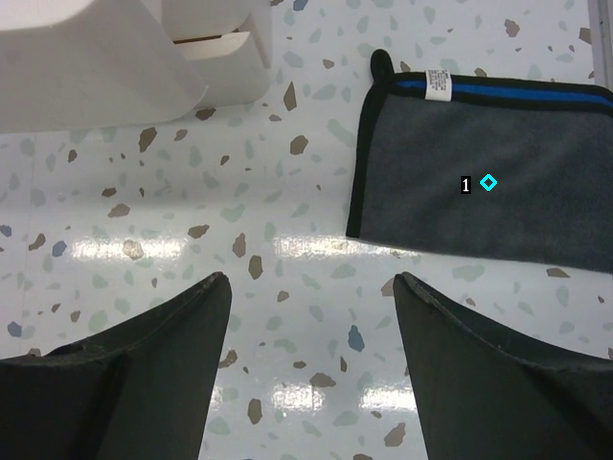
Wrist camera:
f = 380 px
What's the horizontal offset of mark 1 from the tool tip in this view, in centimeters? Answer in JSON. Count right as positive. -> {"right_cm": 14.5}
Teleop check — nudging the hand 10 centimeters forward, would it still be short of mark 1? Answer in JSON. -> {"answer": true}
